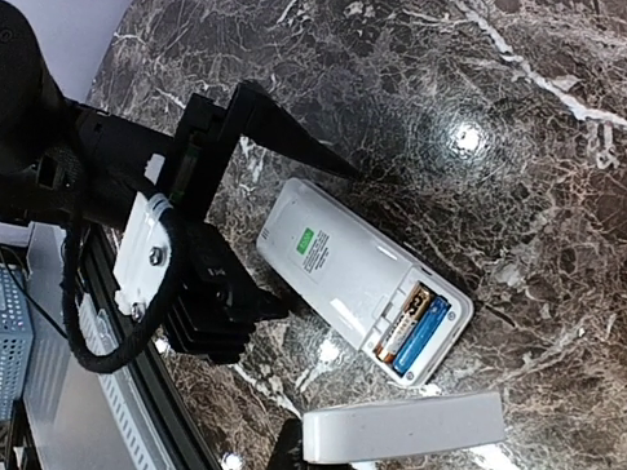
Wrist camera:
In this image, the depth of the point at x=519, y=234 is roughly 8 in.
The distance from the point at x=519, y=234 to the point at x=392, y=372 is 4 in.
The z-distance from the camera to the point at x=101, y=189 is 7 in.
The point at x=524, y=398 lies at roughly 7 in from the camera.
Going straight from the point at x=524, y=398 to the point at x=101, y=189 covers 9 in.
